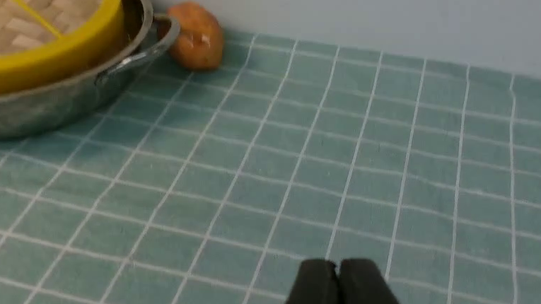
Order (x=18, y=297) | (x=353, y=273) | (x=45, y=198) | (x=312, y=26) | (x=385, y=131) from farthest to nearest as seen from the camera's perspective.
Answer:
(x=312, y=26)
(x=385, y=131)
(x=45, y=198)
(x=18, y=297)
(x=353, y=273)

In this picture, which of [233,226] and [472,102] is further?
[472,102]

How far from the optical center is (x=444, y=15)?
2.205 feet

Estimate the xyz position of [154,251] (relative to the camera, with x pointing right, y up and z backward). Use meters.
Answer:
(-0.089, -0.077, -0.506)

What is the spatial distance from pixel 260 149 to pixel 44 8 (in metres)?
0.23

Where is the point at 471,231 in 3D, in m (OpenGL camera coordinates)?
(0.166, -0.066, -0.522)

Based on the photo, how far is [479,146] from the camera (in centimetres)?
60.6

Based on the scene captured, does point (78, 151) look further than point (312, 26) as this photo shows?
No

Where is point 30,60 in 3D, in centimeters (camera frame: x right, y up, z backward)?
(-20.0, 7.7, -55.1)

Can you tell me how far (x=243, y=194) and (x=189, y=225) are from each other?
0.06 meters

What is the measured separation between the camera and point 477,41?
68.1 cm

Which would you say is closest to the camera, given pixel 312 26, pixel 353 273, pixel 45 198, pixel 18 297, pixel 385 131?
pixel 353 273

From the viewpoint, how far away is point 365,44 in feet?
2.37

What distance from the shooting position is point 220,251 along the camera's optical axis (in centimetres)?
50.5

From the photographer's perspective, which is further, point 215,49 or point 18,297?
point 215,49

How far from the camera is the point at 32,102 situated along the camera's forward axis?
1.825ft

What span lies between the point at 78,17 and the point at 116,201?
17.8 cm

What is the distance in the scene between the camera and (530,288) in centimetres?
47.7

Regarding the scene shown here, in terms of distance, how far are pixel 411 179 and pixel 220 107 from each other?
0.21m

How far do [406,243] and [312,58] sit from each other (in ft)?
0.91

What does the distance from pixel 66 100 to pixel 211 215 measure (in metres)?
0.17

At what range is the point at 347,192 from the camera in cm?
55.5

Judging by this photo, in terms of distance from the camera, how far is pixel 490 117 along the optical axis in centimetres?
64.1
